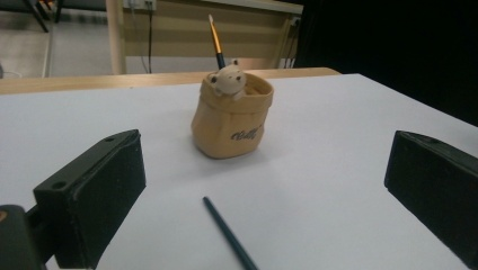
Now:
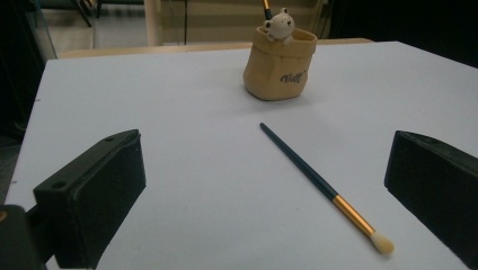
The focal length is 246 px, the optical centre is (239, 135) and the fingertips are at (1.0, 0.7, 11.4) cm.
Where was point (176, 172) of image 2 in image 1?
out of view
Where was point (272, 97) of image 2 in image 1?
[222, 155]
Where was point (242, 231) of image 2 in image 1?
out of view
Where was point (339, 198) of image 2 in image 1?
out of view
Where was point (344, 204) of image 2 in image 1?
out of view
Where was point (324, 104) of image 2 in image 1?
[281, 159]
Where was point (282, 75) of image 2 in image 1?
[233, 133]
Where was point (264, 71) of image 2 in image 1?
[213, 127]
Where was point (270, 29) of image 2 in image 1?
[216, 84]
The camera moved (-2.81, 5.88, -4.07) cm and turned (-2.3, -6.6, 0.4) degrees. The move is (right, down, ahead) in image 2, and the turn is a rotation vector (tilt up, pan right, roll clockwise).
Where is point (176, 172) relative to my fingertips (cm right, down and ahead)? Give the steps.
In image 1: out of view, so can't triangulate
Depth by eye ≈ 20.0 cm
Right of the camera = (x - centre x) · depth / focal length = (176 - 239) · 20.0 / 246 = -5.1 cm
Down from the camera = (y - centre y) · depth / focal length = (172 - 135) · 20.0 / 246 = 3.0 cm
From the fingertips = (right, down, depth) - fingertips = (-5.1, 3.0, 20.0) - (1.0, 0.7, 11.4) = (-6.1, 2.3, 8.6) cm
Between the fingers? no
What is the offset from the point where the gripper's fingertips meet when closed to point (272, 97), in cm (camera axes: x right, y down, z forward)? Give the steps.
In image 1: (222, 155)
Lens distortion: small
Without the rotation = (222, 155) rotated by (2.3, 6.6, -0.4) degrees = (250, 145)
Disparity in y = 145 - 97 = 48 px
Pixels from centre = 145 - 135 = 10 px
Depth = (focal length · move down - pixels from centre · move ahead) / disparity = (246 · 5.88 - 10 · (-4.07)) / 48 = (1446.48 - (-40.7)) / 48 = 1487.18 / 48 = 31.0 cm
Right of the camera = (x - centre x) · depth / focal length = (272 - 239) · 31.0 / 246 = 4.2 cm
Down from the camera = (y - centre y) · depth / focal length = (97 - 135) · 31.0 / 246 = -4.8 cm
From the fingertips = (right, down, depth) - fingertips = (4.2, -4.8, 31.0) - (1.0, 0.7, 11.4) = (3.2, -5.5, 19.6) cm
Between the fingers? no
